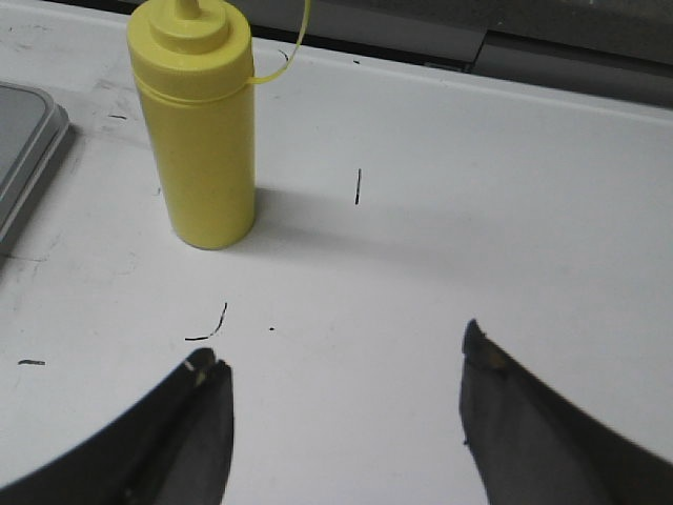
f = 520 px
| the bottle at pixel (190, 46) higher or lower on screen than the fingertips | Higher. |
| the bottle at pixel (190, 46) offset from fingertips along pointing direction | 16 centimeters. |
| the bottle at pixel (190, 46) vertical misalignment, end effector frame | Up: 7 centimeters. |
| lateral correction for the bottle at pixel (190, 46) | Left. |
